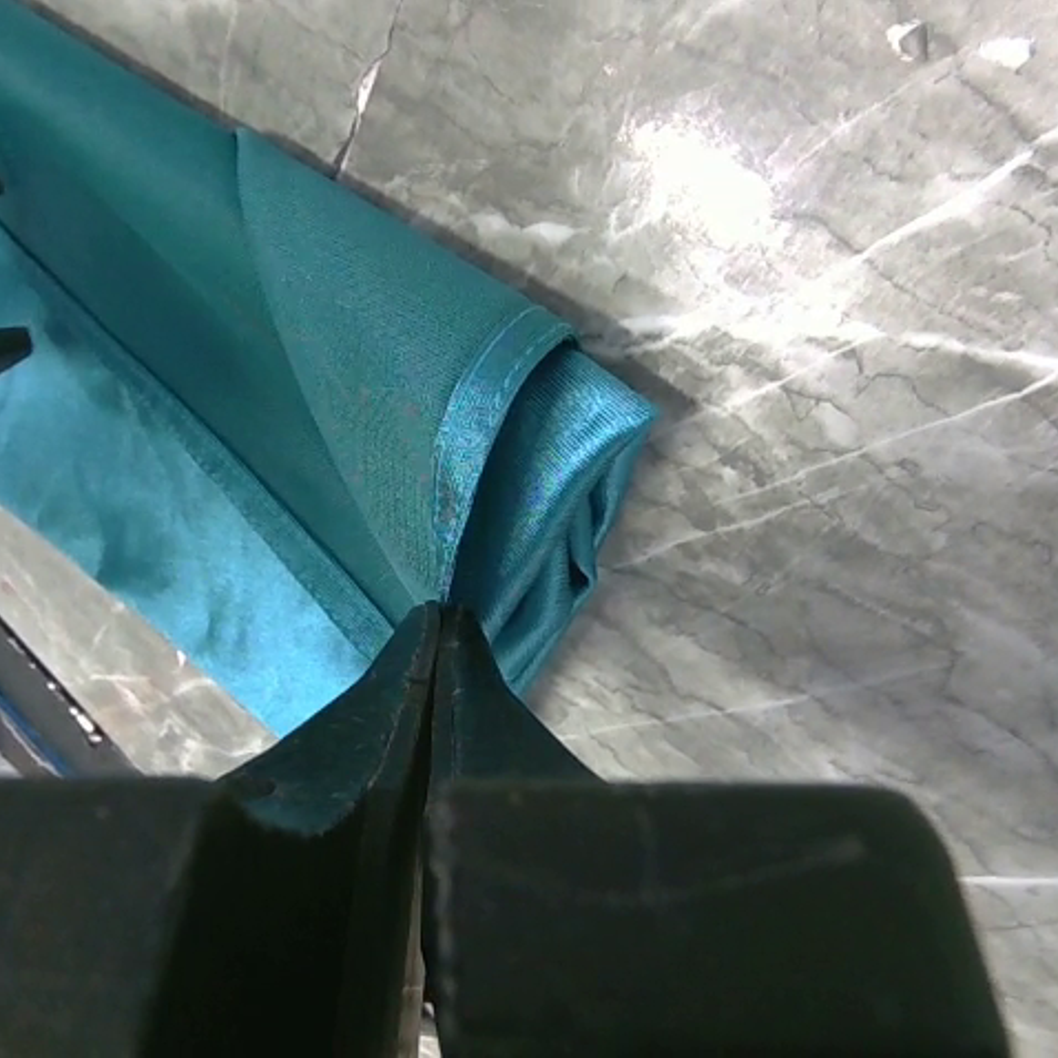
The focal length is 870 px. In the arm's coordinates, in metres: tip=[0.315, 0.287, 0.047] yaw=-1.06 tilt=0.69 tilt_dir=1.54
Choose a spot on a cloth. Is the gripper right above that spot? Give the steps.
Cloth: pixel (286, 421)
Where the gripper would land: (543, 545)
Offset right in the picture ≈ -0.066 m
Offset up in the picture ≈ 0.012 m
Picture right, in the arm's axes = (cos(yaw), sin(yaw)) = (cos(-1.06), sin(-1.06)) = (0.489, -0.872)
Picture up, in the arm's axes = (-sin(yaw), cos(yaw)) = (0.872, 0.489)
Move = offset right * picture right + offset up * picture up = -0.066 * (0.489, -0.872) + 0.012 * (0.872, 0.489) = (-0.022, 0.063) m
Goal = tip + move = (0.315, 0.287) + (-0.022, 0.063) = (0.293, 0.350) m
Distance to move = sqrt((-0.022)^2 + 0.063^2) = 0.067 m
Lined up (within 0.02 m)? 0.067 >= 0.02, so no
